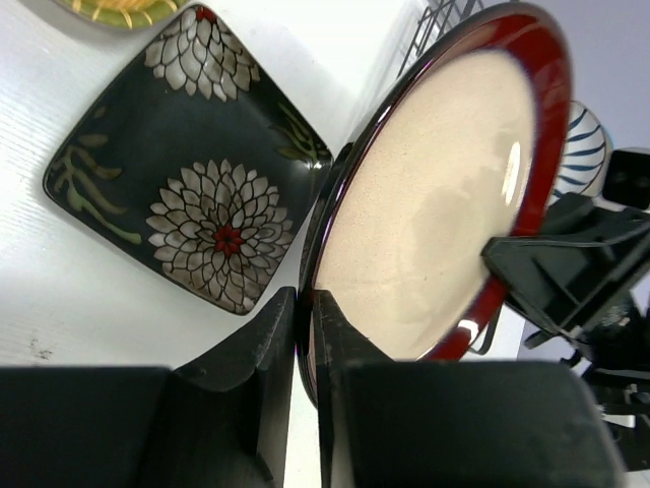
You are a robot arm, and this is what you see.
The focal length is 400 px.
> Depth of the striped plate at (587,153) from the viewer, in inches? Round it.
19 in
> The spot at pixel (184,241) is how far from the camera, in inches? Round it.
13 in
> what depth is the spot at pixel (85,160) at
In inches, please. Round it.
10 in
